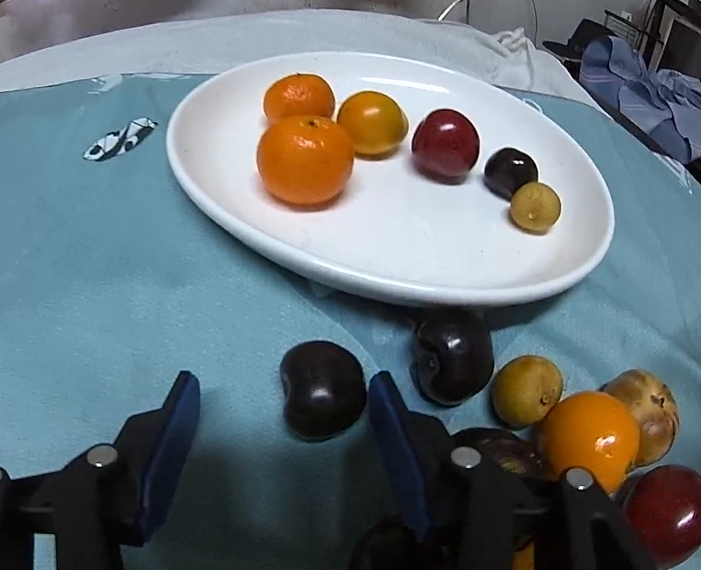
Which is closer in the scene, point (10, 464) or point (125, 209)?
point (10, 464)

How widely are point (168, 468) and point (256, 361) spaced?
6.2cm

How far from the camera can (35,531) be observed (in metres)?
0.053

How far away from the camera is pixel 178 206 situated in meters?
0.181

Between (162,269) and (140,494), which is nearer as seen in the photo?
(140,494)

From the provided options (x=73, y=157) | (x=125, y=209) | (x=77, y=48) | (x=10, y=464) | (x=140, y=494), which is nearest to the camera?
(x=140, y=494)

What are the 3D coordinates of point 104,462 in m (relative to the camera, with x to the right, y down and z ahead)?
(-0.049, 0.038, 0.066)

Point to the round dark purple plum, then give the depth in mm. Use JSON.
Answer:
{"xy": [322, 397], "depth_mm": 116}

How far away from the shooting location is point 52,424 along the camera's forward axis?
107 mm

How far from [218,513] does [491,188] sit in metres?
0.217

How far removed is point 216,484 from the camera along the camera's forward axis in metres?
0.109

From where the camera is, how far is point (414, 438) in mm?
89

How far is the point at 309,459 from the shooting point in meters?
0.120

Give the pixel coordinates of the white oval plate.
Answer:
(412, 280)

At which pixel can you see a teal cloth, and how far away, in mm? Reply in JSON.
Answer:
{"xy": [19, 266], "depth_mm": 146}

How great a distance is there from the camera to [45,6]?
58.3cm

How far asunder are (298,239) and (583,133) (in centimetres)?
28.0

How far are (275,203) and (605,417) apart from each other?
0.170 metres

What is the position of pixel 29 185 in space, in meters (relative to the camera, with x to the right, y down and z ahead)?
(-0.194, -0.062, 0.184)

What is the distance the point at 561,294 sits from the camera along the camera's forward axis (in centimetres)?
18.4
